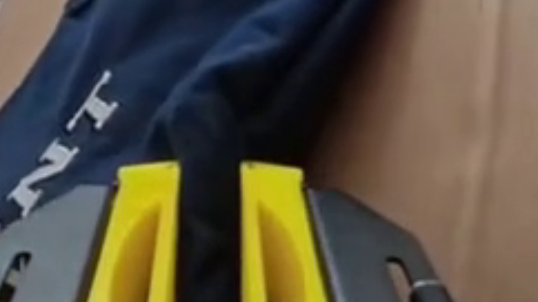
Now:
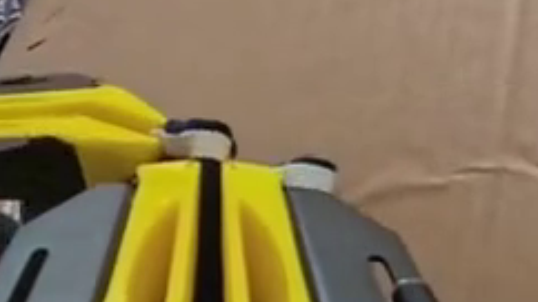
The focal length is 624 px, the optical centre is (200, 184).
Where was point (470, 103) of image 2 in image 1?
out of view
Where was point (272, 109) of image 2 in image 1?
out of view
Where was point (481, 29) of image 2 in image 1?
out of view
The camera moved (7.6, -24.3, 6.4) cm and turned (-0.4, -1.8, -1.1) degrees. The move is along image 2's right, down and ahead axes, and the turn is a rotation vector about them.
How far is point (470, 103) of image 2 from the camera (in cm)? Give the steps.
Same point in image 1: out of view, so can't triangulate
Estimated depth ≈ 24.6 cm
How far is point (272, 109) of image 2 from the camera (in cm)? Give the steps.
Same point in image 1: out of view, so can't triangulate
Estimated depth ≈ 36.5 cm
